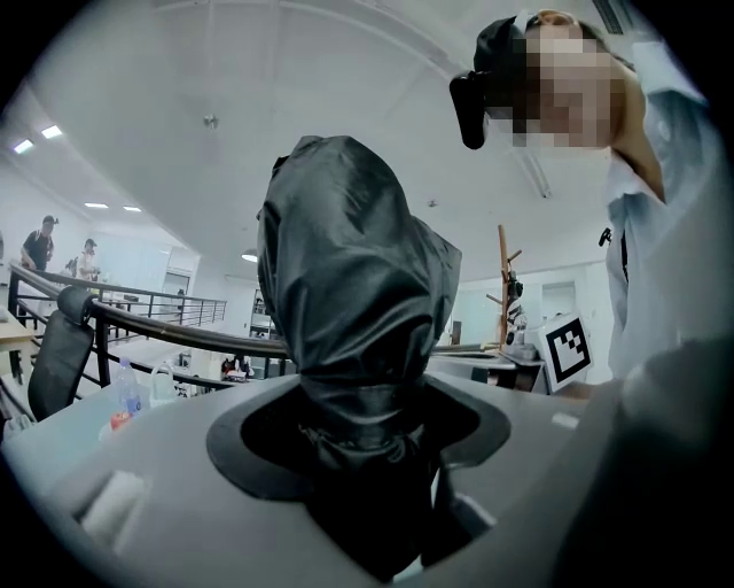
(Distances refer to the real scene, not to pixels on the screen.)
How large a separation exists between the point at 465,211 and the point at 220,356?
10140mm

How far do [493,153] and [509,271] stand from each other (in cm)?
253.9

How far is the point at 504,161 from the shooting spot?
187.7 centimetres

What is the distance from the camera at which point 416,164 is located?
7.907ft

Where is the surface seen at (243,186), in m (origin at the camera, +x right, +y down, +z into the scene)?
(-2.502, -2.163, 2.830)

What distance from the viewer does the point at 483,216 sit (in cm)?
327.2

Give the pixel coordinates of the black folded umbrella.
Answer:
(356, 287)

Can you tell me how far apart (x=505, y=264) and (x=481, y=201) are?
3.141m

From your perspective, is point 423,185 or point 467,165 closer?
point 467,165

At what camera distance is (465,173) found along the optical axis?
237.4 centimetres

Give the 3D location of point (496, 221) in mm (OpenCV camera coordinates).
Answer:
(2985, -1596, 3234)

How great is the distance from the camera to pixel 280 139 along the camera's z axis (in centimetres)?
200.1

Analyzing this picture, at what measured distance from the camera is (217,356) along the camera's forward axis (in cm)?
592.5

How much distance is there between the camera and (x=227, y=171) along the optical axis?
7.737ft

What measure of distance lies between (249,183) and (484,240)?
5616 mm

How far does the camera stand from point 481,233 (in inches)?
146.92
